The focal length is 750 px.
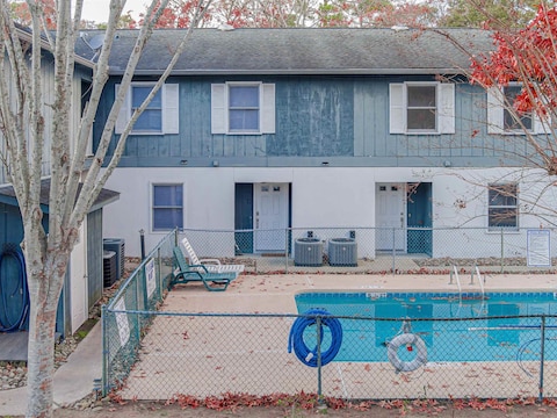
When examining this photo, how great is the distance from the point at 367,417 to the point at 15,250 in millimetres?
6562

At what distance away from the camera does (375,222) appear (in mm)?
21998

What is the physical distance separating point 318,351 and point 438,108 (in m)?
13.1

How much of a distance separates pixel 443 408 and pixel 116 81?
15.5 m

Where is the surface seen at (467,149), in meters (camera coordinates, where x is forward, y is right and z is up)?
(20.98, 5.31, 1.68)

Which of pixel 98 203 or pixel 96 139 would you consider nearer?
pixel 98 203

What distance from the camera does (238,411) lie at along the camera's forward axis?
8976 millimetres

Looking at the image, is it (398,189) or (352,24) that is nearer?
(398,189)

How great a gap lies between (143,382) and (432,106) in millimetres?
13787

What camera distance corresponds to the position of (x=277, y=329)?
44.1 feet

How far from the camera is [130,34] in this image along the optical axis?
2372 centimetres

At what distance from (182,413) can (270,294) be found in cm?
783

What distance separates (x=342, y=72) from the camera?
813 inches

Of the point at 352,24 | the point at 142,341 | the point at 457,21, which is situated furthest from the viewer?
the point at 352,24

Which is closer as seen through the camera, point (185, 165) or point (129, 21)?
point (185, 165)

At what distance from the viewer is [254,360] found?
36.7ft

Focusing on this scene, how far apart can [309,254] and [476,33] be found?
9.08 m

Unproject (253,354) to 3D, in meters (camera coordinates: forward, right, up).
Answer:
(11.50, -0.38, -2.23)

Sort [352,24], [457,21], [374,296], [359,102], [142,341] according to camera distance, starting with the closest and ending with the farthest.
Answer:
1. [142,341]
2. [374,296]
3. [359,102]
4. [457,21]
5. [352,24]

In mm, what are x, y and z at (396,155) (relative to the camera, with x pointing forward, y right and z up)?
(21174, 3342, 1531)

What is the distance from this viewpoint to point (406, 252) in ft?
72.3

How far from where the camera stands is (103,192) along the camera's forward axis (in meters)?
16.0

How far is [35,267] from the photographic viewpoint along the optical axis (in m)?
6.95
